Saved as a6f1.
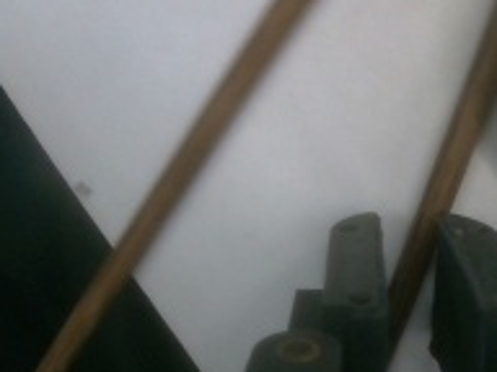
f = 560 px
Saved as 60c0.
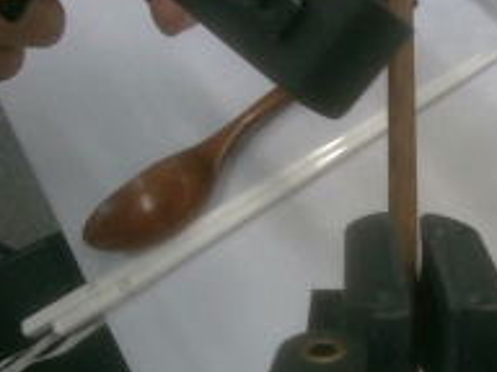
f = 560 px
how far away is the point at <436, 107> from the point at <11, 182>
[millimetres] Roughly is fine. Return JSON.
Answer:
{"result_mm": 1073}
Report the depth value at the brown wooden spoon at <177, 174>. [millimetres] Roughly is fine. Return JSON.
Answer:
{"result_mm": 262}
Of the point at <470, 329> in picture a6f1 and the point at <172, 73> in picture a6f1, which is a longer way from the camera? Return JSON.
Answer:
{"result": "point at <172, 73> in picture a6f1"}
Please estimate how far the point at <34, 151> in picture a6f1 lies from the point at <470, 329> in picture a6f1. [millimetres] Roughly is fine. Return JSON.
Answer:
{"result_mm": 94}
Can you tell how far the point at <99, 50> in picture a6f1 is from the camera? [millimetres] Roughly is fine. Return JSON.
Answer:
{"result_mm": 121}
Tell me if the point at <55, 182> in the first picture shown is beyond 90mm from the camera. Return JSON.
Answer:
{"result": true}
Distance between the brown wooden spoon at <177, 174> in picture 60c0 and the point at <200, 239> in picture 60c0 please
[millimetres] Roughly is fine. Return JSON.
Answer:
{"result_mm": 31}
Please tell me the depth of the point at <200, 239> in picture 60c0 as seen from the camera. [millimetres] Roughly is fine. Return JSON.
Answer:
{"result_mm": 259}
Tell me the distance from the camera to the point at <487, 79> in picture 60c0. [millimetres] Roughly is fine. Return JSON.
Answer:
{"result_mm": 270}
